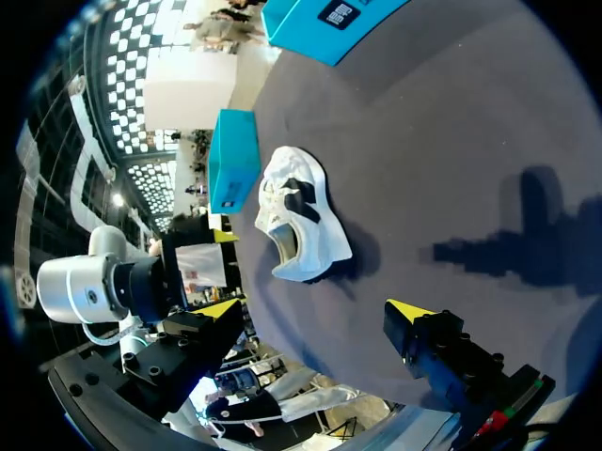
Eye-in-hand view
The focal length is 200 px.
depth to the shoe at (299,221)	11.9 in
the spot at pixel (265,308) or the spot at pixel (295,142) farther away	the spot at pixel (265,308)
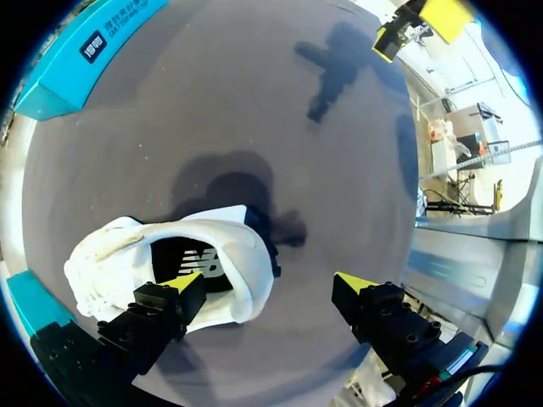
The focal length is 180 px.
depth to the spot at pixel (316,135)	8.5 in
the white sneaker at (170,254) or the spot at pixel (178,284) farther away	the white sneaker at (170,254)
